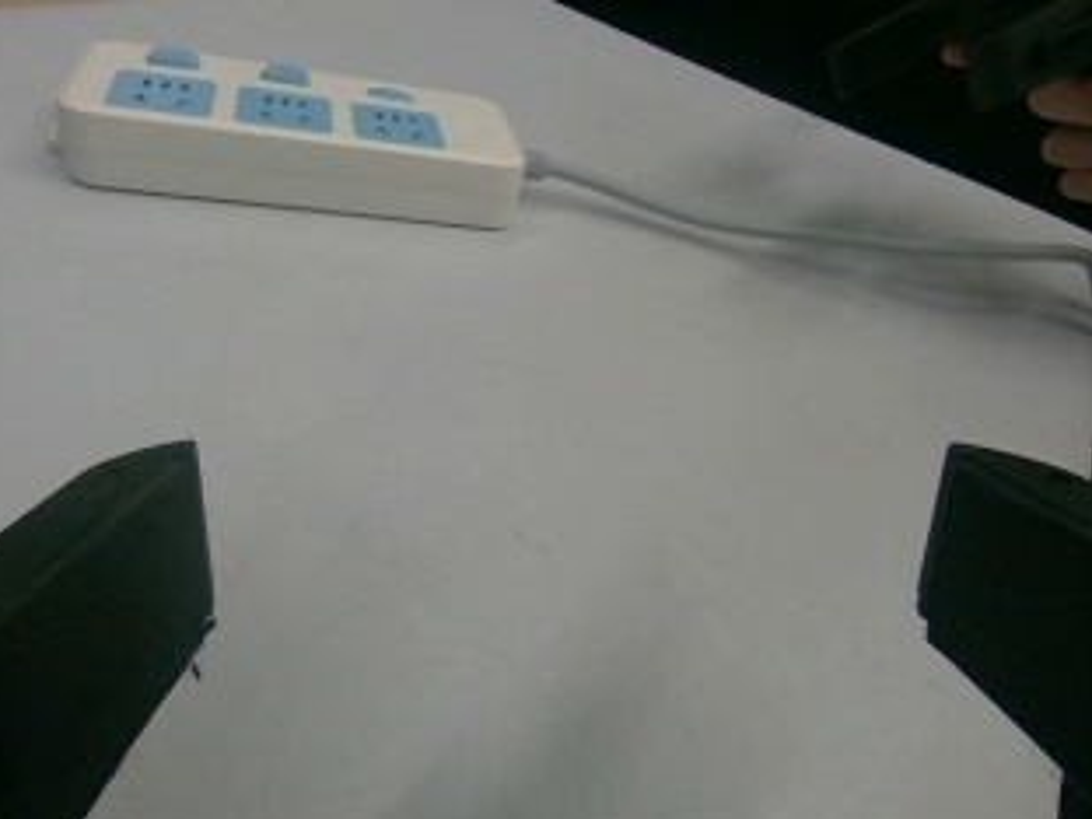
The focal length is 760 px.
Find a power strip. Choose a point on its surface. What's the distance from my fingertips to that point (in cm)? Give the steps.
Where the fingertips would meet: pixel (558, 470), depth: about 11.4 cm
Power strip: pixel (288, 134), depth: about 26.6 cm
Ahead = object depth - fingertip depth = 26.6 - 11.4 = 15.2 cm
Right of the fingertips: about -8.2 cm
Down from the fingertips: about -10.8 cm
Straight-line distance = sqrt(ahead^2 + right^2 + down^2) = sqrt(15.2^2 + (-8.2)^2 + (-10.8)^2) = 20.4 cm
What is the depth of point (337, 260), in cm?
26.8
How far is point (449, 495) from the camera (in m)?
0.201
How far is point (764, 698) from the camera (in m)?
0.177
